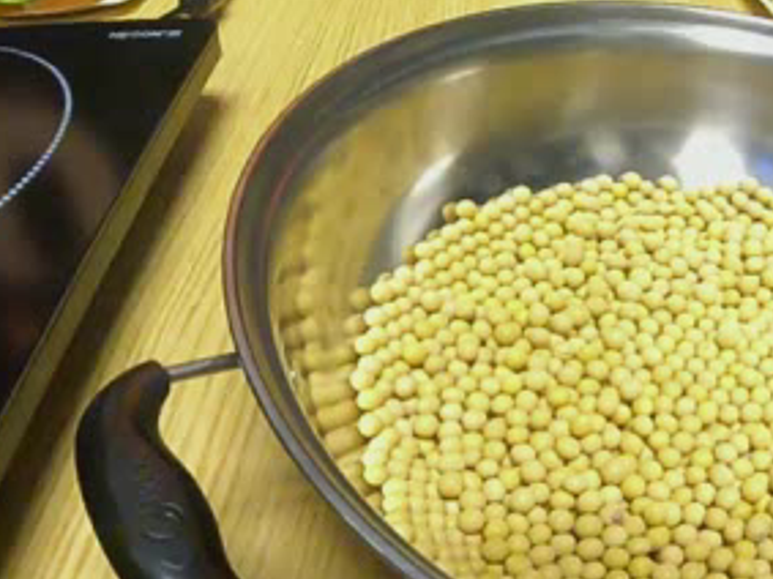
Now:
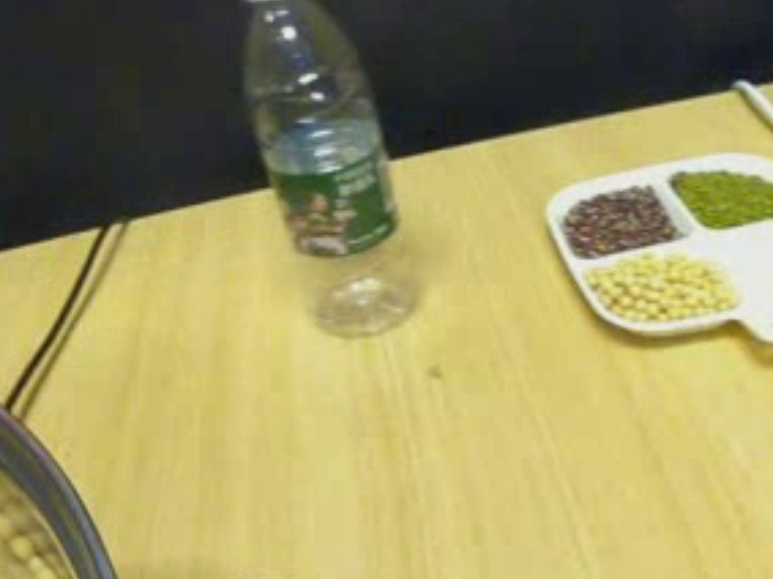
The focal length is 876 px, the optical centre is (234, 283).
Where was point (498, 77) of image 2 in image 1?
out of view
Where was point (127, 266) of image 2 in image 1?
out of view
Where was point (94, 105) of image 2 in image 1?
out of view
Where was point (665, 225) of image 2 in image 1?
out of view
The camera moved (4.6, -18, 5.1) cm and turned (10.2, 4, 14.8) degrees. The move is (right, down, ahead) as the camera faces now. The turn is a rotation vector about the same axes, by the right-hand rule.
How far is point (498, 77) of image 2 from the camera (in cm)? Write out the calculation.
Match in image 1: out of view, so can't triangulate
Depth by eye ~ 68.3 cm
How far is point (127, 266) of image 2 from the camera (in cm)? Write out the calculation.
Match in image 1: out of view, so can't triangulate
Depth by eye ~ 61.4 cm
